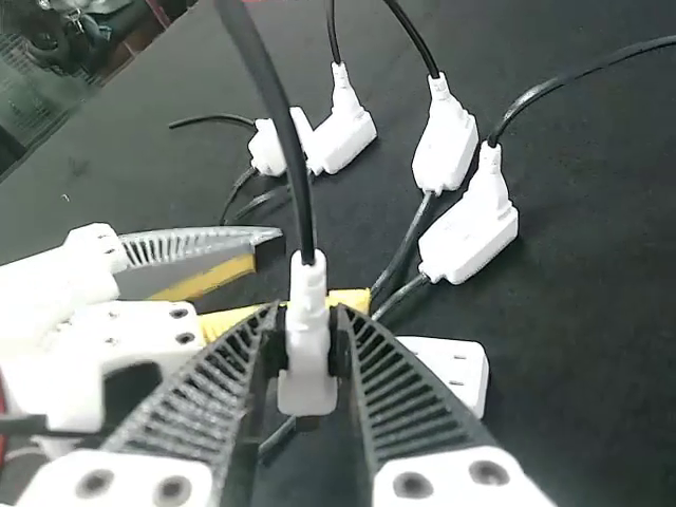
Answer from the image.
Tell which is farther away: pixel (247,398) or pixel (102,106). Pixel (102,106).
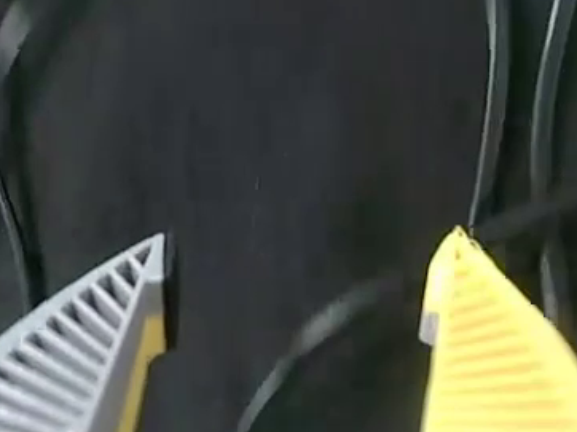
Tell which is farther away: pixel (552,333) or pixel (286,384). Pixel (286,384).
